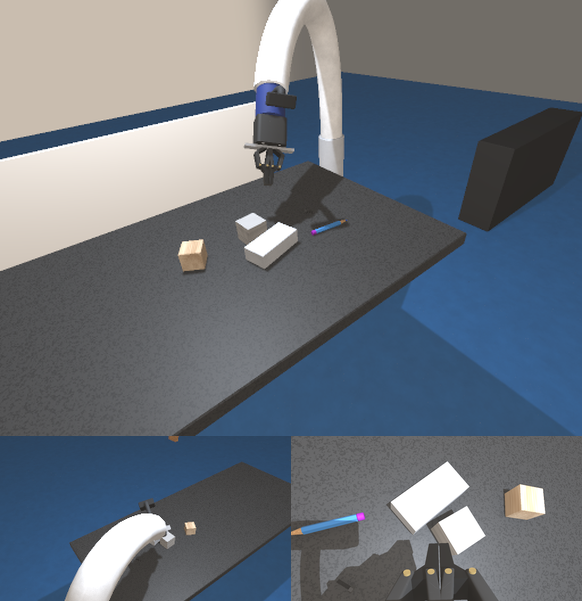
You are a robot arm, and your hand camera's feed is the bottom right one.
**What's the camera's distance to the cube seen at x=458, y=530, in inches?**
Maybe 8.8 inches.

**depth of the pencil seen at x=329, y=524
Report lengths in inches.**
8.7 inches.

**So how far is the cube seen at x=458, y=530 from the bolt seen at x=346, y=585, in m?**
They're about 0.151 metres apart.

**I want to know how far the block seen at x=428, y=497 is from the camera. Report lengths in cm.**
Roughly 23.9 centimetres from the viewpoint.

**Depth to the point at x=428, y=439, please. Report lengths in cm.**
29.8 centimetres or so.

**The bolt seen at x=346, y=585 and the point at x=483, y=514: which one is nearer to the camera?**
The bolt seen at x=346, y=585 is the nearer one.

